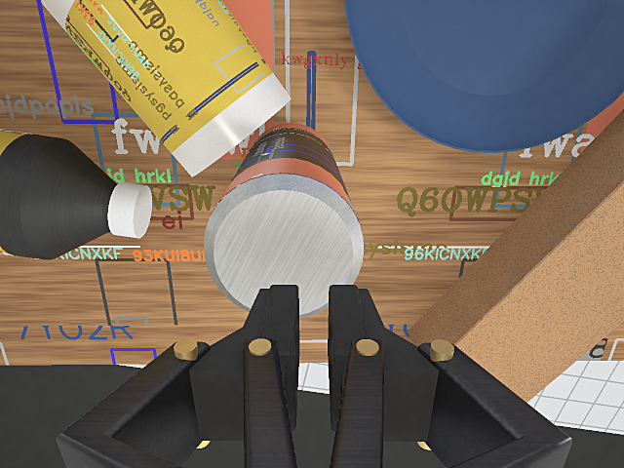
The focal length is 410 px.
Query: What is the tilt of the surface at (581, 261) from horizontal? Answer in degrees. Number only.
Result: 0
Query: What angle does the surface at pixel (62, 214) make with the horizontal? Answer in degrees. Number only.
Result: 35
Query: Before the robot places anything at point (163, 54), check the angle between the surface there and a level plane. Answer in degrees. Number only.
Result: 4
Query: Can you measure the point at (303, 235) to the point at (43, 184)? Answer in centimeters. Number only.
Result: 15
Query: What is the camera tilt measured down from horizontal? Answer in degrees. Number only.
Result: 68
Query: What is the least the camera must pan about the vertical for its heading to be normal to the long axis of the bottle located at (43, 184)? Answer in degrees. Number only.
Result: 9
